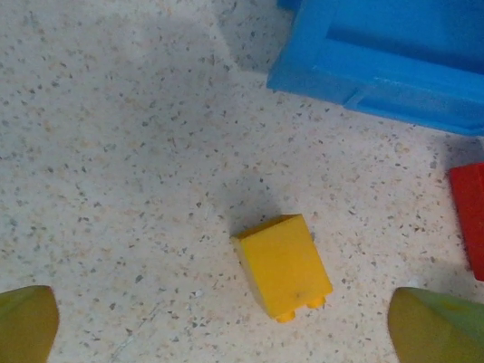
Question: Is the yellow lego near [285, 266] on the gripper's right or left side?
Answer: Right.

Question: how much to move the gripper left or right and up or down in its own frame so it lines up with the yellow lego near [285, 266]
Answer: Right by 0.029 m, then down by 0.036 m.

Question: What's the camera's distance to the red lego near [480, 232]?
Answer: 0.186 m.

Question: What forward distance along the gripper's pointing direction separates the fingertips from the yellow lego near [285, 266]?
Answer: 0.057 m.

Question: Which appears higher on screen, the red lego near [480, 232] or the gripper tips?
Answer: The red lego near [480, 232].

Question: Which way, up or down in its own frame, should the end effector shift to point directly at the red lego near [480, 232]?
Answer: Down.

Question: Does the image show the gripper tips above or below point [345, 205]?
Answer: Below.

